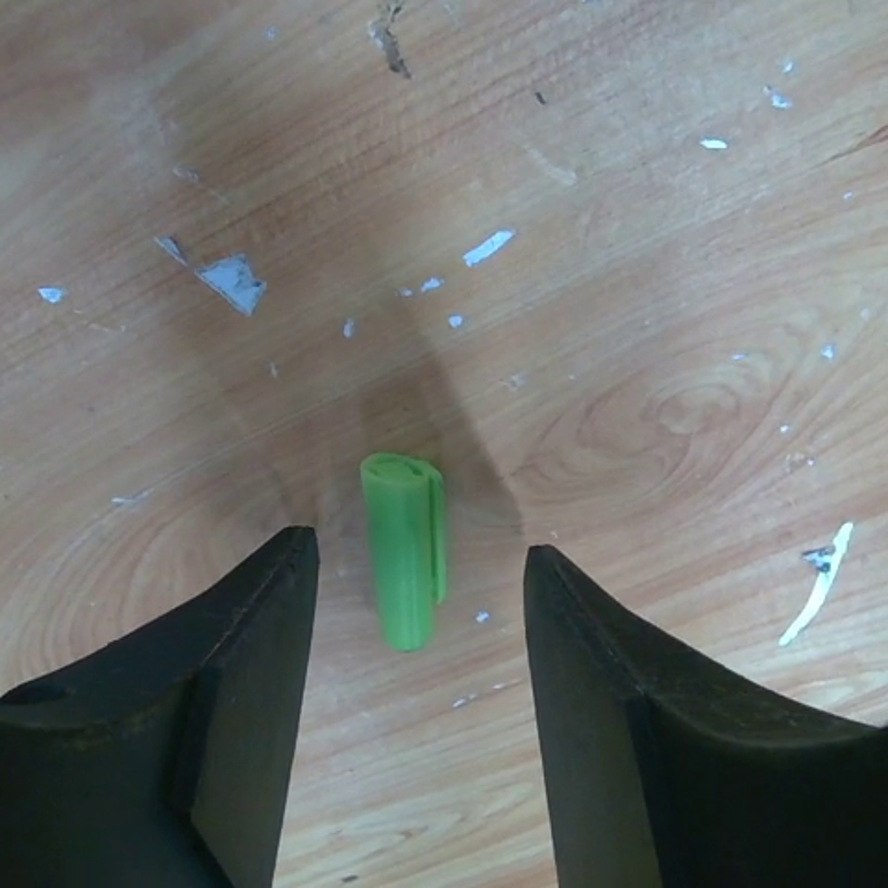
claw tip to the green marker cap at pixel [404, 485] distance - 0.6 in
